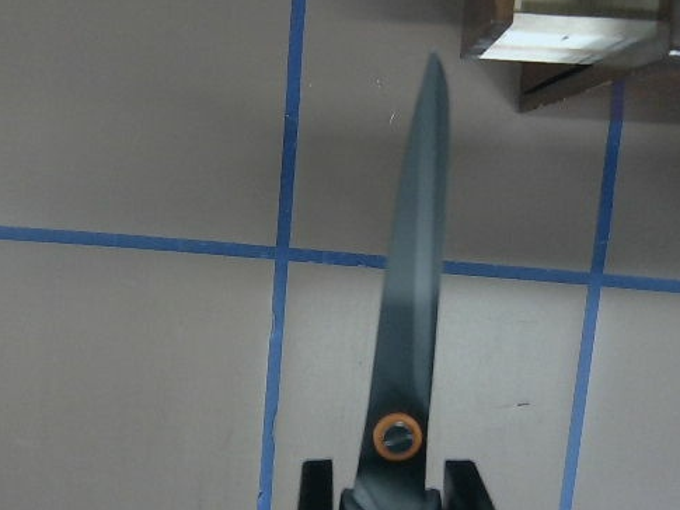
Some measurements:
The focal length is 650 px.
(1) Length of the straight line joining pixel [121, 100] and the point at pixel [410, 322]? Use m.
Solution: 0.387 meters.
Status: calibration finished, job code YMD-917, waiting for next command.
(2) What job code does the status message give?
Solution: YMD-917
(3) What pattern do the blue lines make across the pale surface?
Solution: A grid
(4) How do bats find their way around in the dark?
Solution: Many bats make high-pitched sounds and listen for the echoes.
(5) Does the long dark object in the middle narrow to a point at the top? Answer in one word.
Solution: Yes
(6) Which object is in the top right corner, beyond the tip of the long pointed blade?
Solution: A brown wooden object
